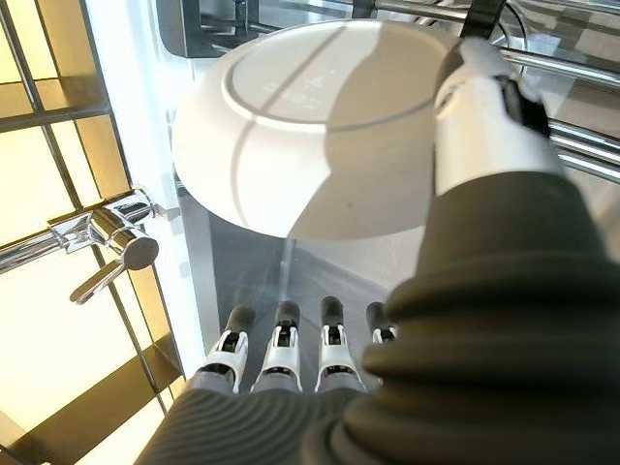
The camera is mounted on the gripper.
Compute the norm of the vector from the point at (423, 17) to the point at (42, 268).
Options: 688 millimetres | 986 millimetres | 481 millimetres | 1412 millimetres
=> 481 millimetres
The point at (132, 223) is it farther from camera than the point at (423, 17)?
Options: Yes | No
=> Yes
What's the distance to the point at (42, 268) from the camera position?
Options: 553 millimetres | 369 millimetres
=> 369 millimetres
